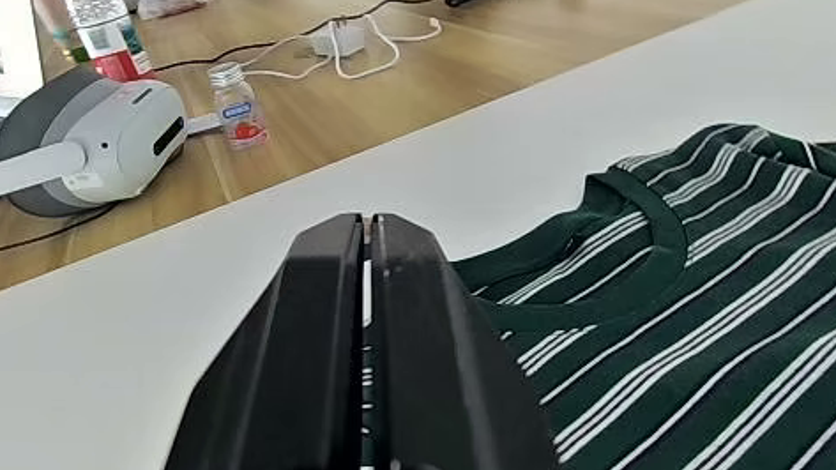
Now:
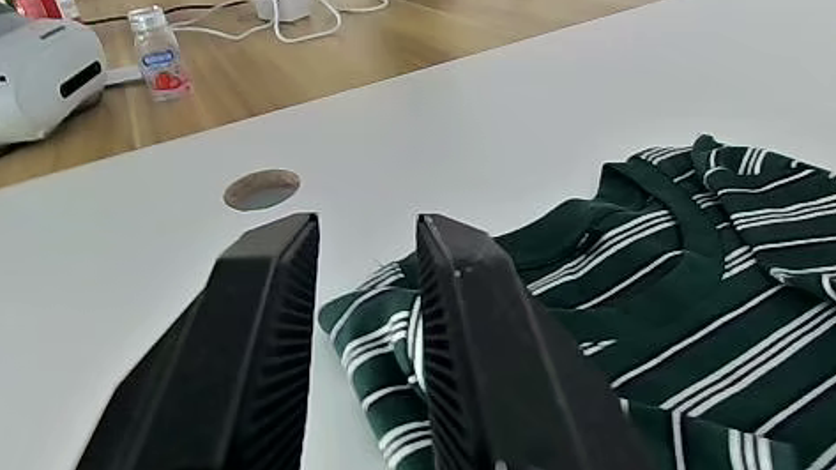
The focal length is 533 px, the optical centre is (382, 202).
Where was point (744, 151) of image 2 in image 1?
moved
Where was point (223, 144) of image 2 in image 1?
[309, 192]
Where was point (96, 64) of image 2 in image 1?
[180, 119]
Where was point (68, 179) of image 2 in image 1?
[171, 236]
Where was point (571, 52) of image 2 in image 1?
[641, 72]
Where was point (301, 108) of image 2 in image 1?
[377, 150]
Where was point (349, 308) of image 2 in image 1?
hidden
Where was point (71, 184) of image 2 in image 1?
[175, 242]
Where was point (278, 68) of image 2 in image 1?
[344, 106]
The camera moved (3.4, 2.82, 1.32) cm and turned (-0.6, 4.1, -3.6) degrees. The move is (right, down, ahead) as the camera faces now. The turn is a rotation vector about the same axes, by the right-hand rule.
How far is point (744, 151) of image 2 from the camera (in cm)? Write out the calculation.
Same point in image 1: it moved, so can't triangulate
Depth by eye ≈ 28.4 cm
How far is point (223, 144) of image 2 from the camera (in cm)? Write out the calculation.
Same point in image 1: (309, 192)
Lens distortion: small
With the camera's turn undone = (309, 192) rotated by (0.6, -4.1, 3.6) degrees = (271, 180)
Parallax in x = 271 − 223 = 48 px
Pixels from centre = 271 − 382 = -111 px
Depth = (focal length × move right − pixels from centre × move ahead) / parallax = (533 × 3.4 − (-111) × 1.32) / 48 = (1812.2 − (-146.52)) / 48 = 1958.72 / 48 = 40.8 cm
